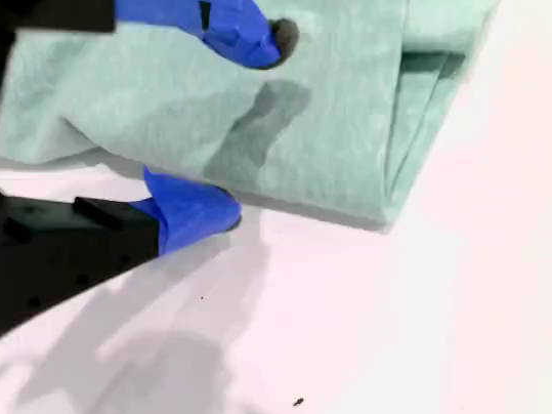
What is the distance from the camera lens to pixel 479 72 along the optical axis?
148mm

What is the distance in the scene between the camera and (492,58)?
0.15 m

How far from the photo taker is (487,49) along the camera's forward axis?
15.0cm

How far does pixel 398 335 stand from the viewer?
12.1 centimetres

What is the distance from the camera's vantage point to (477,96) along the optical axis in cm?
14.4

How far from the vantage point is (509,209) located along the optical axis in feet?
0.41

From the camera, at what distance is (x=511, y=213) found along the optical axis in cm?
12.6
